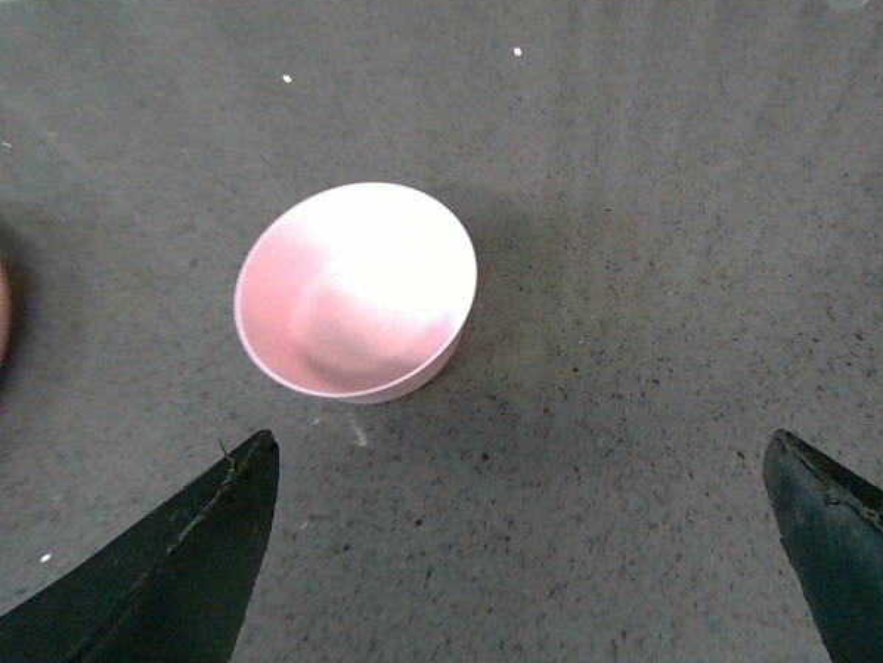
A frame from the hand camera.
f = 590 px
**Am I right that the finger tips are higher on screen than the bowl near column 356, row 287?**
no

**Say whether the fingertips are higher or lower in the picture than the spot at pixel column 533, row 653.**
higher

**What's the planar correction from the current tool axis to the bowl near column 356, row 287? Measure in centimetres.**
left: 7.5 cm, down: 8.4 cm

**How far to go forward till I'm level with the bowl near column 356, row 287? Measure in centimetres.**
22.2 cm

